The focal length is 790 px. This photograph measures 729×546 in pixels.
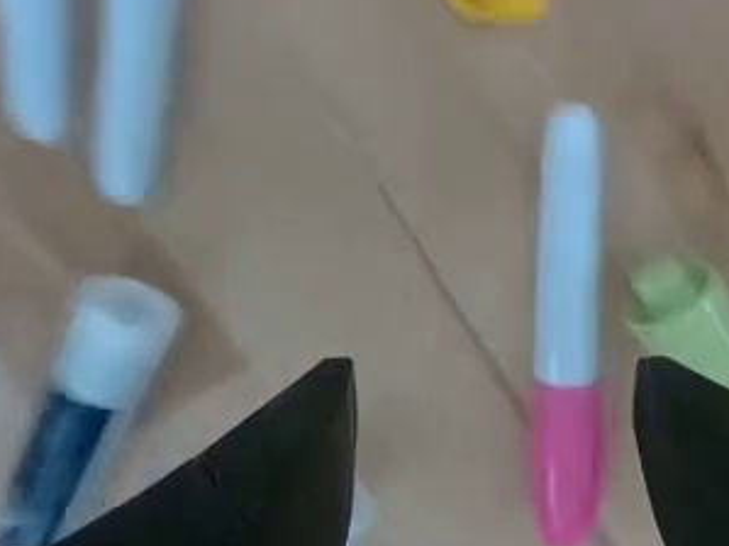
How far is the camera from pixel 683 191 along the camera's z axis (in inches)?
5.46

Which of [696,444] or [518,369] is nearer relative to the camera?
[696,444]

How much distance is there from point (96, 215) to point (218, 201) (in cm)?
2.4

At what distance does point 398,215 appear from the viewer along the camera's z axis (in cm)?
14.7

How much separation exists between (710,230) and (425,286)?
0.054m

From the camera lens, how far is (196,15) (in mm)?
139

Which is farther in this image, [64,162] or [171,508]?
[64,162]

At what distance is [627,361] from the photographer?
15.2cm

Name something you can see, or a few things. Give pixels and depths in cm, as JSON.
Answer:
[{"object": "pink cap", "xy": [566, 464], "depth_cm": 15.1}]

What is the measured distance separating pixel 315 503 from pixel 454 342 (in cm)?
7.7

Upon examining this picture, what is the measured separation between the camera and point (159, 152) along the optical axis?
147 mm

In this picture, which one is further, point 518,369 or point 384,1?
point 518,369

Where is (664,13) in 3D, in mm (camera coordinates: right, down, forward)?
(51, -44, 129)

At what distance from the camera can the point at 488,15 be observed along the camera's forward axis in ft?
0.424

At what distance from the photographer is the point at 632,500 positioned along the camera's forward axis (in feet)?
0.533

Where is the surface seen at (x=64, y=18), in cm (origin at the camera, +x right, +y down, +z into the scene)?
(-5.1, -4.4, 13.7)

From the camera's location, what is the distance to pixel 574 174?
134mm

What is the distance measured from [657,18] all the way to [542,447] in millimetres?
82
